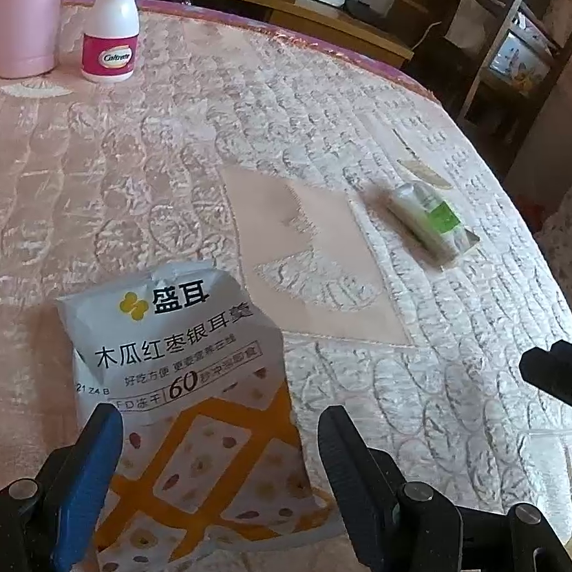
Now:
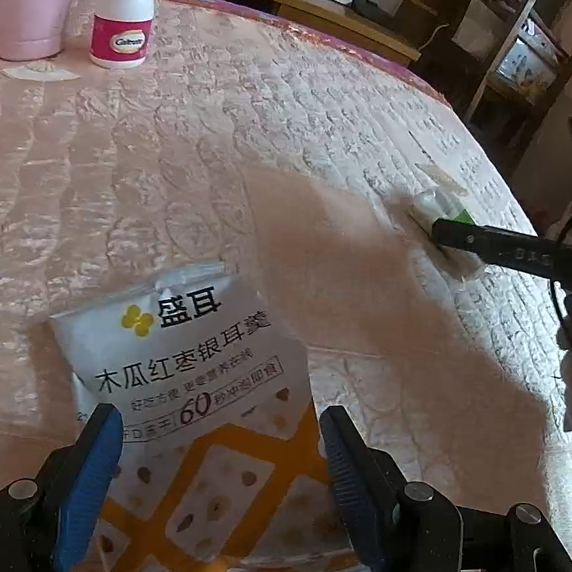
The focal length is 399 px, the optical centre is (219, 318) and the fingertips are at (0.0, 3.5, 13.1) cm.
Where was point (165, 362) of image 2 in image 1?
[157, 344]
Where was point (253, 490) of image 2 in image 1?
[232, 452]
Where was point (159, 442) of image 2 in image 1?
[150, 413]
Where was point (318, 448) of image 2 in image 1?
[290, 418]
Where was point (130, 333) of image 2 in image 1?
[127, 317]
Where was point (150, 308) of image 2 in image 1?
[145, 296]
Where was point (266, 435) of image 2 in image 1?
[245, 406]
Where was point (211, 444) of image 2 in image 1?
[196, 414]
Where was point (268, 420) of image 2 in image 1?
[247, 394]
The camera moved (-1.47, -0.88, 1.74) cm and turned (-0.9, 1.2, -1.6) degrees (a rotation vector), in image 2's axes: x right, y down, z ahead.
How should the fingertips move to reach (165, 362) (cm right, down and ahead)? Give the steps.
Same point in image 1: (157, 344)
Lens distortion: small
Corrected for the turn = (157, 344) rotated by (0.9, -1.2, 1.6) degrees = (148, 336)
Disparity in y = 336 − 362 = -26 px
Pixels from centre = 336 − 318 = 18 px
Depth = (focal length × move down − pixels from centre × move ahead) ÷ disparity = (399 × (-0.88) − 18 × 1.74) ÷ (-26) = (-351.12 − 31.32) ÷ (-26) = -382.44 ÷ (-26) = 14.7 cm
Right of the camera = (x − centre x) × depth ÷ focal length = (165 − 219) × 14.7 ÷ 399 = -2.0 cm
Down from the camera = (y − centre y) × depth ÷ focal length = (362 − 318) × 14.7 ÷ 399 = 1.6 cm
From the fingertips = (right, down, depth) − fingertips = (-2.0, 1.6, 14.7) − (0.0, 3.5, 13.1) = (-2.0, -1.9, 1.6) cm
If I closed now, would that point be between the fingertips? no
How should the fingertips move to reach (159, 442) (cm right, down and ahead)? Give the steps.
Same point in image 1: (150, 413)
Lens distortion: small
Corrected for the turn = (150, 413) rotated by (0.9, -1.2, 1.6) degrees = (139, 405)
Disparity in y = 405 − 442 = -37 px
Pixels from centre = 405 − 318 = 87 px
Depth = (focal length × move down − pixels from centre × move ahead) ÷ disparity = (399 × (-0.88) − 87 × 1.74) ÷ (-37) = (-351.12 − 151.38) ÷ (-37) = -502.5 ÷ (-37) = 13.6 cm
Right of the camera ≈ -2.1 cm
Down from the camera ≈ 4.4 cm
From the fingertips = (right, down, depth) − fingertips = (-2.1, 4.4, 13.6) − (0.0, 3.5, 13.1) = (-2.1, 0.9, 0.5) cm
If I closed now, would that point be between the fingertips? maybe
